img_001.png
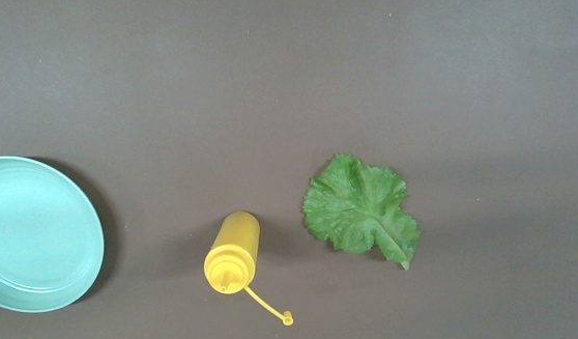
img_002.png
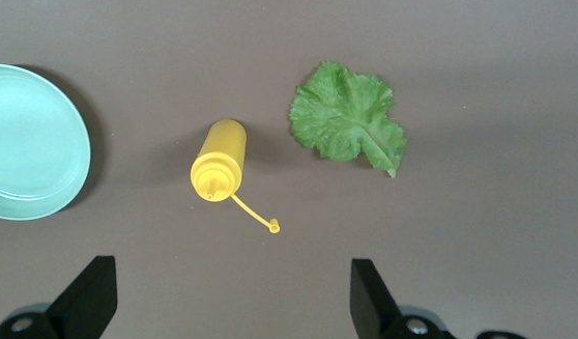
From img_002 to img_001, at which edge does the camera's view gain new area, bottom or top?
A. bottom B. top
B.
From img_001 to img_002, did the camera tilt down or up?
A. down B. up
A.
